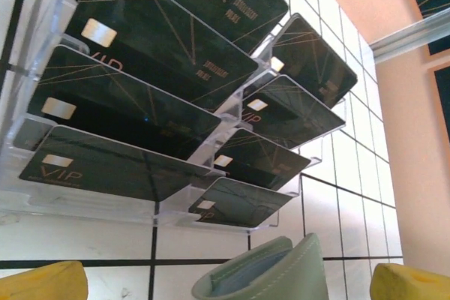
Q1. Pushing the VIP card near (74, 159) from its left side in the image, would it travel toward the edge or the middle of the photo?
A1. the middle

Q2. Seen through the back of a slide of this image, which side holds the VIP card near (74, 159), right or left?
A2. right

